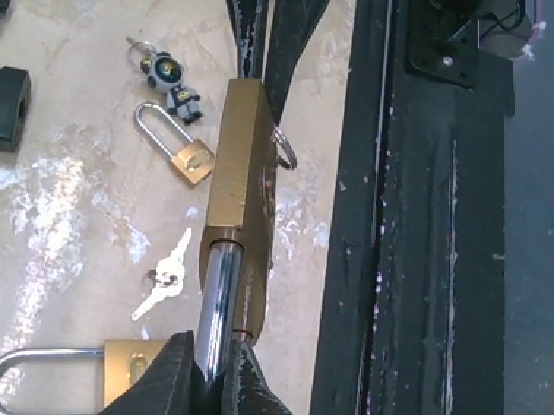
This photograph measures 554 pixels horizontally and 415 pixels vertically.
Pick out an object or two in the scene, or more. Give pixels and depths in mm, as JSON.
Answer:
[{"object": "brass padlock", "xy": [241, 181], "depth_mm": 139}]

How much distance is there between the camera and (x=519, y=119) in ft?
1.798

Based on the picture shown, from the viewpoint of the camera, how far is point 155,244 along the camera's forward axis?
0.395 metres

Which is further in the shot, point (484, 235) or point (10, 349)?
point (484, 235)

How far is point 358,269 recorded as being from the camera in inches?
17.33

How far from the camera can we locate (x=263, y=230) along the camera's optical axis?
15.6 cm

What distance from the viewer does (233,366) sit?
0.384 ft

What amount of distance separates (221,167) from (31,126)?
12.11 inches

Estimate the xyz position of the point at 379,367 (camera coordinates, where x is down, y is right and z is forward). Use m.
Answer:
(0.116, 0.074, 0.409)

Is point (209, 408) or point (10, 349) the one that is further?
point (10, 349)

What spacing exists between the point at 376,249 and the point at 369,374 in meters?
0.099

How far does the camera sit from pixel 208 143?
0.440 m

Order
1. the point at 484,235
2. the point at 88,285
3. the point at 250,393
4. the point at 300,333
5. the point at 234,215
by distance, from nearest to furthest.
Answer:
1. the point at 250,393
2. the point at 234,215
3. the point at 88,285
4. the point at 300,333
5. the point at 484,235

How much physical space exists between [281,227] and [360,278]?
72 mm

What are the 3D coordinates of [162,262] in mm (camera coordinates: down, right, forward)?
(38, -80, 391)

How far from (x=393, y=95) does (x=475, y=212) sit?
4.86 inches

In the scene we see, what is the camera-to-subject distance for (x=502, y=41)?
22.82 inches

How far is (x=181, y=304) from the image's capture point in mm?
384
